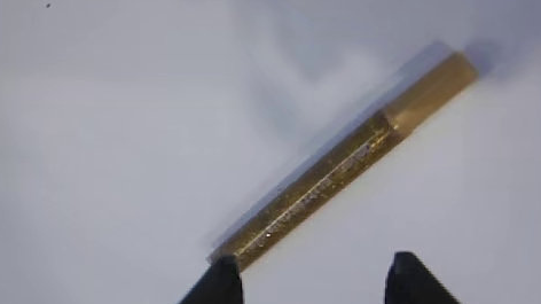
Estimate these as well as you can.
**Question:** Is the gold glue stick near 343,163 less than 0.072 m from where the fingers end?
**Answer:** No

